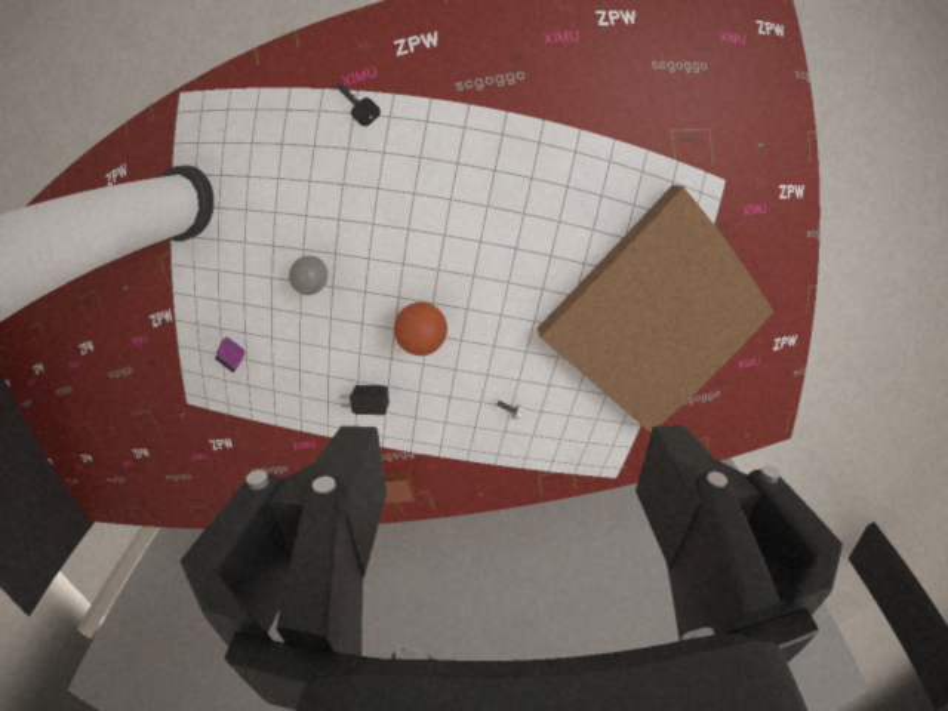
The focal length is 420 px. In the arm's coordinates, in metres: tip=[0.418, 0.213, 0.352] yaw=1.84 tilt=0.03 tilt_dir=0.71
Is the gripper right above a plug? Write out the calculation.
Plug: at (368, 400)
Where the gripper would land: (483, 234)
Offset right in the picture ≈ -0.130 m
Offset up in the picture ≈ -0.182 m
Picture right, in the arm's axes = (cos(yaw), sin(yaw)) = (cos(1.84), sin(1.84)) = (-0.266, 0.964)
Picture up, in the arm's axes = (-sin(yaw), cos(yaw)) = (-0.964, -0.266)
Move = offset right × picture right + offset up × picture up = -0.130 × (-0.266, 0.964) + (-0.182) × (-0.964, -0.266) = (0.210, -0.077) m
New position = tip + move = (0.418, 0.213) + (0.210, -0.077) = (0.628, 0.136) m
Length of the move = √(0.210² + (-0.077)²) = 0.224 m
Lined up (within 0.02 m)? 0.224 ≥ 0.02, so no
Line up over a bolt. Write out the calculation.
Bolt: at (510, 409)
Where the gripper would land: (483, 234)
Offset right in the picture ≈ 0.035 m
Offset up in the picture ≈ -0.204 m
Picture right, in the arm's axes = (cos(yaw), sin(yaw)) = (cos(1.84), sin(1.84)) = (-0.266, 0.964)
Picture up, in the arm's axes = (-sin(yaw), cos(yaw)) = (-0.964, -0.266)
Move = offset right × picture right + offset up × picture up = 0.035 × (-0.266, 0.964) + (-0.204) × (-0.964, -0.266) = (0.187, 0.088) m
New position = tip + move = (0.418, 0.213) + (0.187, 0.088) = (0.605, 0.301) m
Length of the move = √(0.187² + 0.088²) = 0.207 m
Already lined up (within 0.02 m)? 0.207 ≥ 0.02, so no
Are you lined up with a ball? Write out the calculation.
Ball: at (421, 329)
Where the gripper would land: (483, 234)
Offset right in the picture ≈ -0.061 m
Offset up in the picture ≈ -0.084 m
Picture right, in the arm's axes = (cos(yaw), sin(yaw)) = (cos(1.84), sin(1.84)) = (-0.266, 0.964)
Picture up, in the arm's axes = (-sin(yaw), cos(yaw)) = (-0.964, -0.266)
Move = offset right × picture right + offset up × picture up = -0.061 × (-0.266, 0.964) + (-0.084) × (-0.964, -0.266) = (0.097, -0.036) m
New position = tip + move = (0.418, 0.213) + (0.097, -0.036) = (0.515, 0.177) m
Length of the move = √(0.097² + (-0.036)²) = 0.103 m
Lined up (within 0.02 m)? 0.103 ≥ 0.02, so no
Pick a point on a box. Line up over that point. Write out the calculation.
Box: at (658, 311)
Where the gripper would land: (483, 234)
Offset right in the picture ≈ 0.192 m
Offset up in the picture ≈ -0.071 m
Picture right, in the arm's axes = (cos(yaw), sin(yaw)) = (cos(1.84), sin(1.84)) = (-0.266, 0.964)
Picture up, in the arm's axes = (-sin(yaw), cos(yaw)) = (-0.964, -0.266)
Move = offset right × picture right + offset up × picture up = 0.192 × (-0.266, 0.964) + (-0.071) × (-0.964, -0.266) = (0.017, 0.204) m
New position = tip + move = (0.418, 0.213) + (0.017, 0.204) = (0.435, 0.417) m
Length of the move = √(0.017² + 0.204²) = 0.205 m
Already lined up (within 0.02 m)? 0.205 ≥ 0.02, so no
